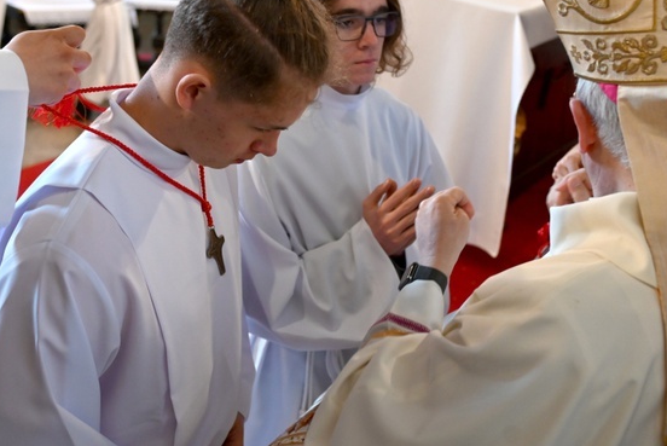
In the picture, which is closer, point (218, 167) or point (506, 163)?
point (218, 167)

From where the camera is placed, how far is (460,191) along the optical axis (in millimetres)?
1923

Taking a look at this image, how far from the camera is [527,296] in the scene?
1388 mm

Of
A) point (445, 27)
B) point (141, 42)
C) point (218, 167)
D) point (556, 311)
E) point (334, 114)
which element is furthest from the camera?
point (141, 42)

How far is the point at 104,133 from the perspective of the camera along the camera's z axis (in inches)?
61.1

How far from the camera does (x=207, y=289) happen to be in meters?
1.67

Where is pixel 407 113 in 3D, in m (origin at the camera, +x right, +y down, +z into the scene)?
(0.22, -0.33, 2.57)

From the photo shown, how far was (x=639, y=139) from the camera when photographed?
143 centimetres

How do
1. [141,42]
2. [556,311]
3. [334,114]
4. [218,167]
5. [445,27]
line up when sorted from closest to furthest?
[556,311], [218,167], [334,114], [445,27], [141,42]

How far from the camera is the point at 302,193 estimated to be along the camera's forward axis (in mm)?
2310

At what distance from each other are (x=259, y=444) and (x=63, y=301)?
1.27 meters

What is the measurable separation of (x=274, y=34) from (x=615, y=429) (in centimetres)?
86

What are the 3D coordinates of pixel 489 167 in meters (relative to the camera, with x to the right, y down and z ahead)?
(0.77, -0.28, 4.28)

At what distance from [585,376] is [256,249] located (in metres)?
0.99

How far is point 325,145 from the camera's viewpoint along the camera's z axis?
2.36 meters

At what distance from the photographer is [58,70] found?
158 centimetres

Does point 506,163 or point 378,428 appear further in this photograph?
point 506,163

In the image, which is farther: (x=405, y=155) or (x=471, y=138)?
(x=471, y=138)

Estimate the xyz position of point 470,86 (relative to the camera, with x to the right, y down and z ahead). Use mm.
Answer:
(670, -668, 4222)

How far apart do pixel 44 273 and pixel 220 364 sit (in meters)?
0.52

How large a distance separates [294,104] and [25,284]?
0.56m

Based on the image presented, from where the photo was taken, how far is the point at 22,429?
4.56ft

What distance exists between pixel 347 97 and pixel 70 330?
1.24 m
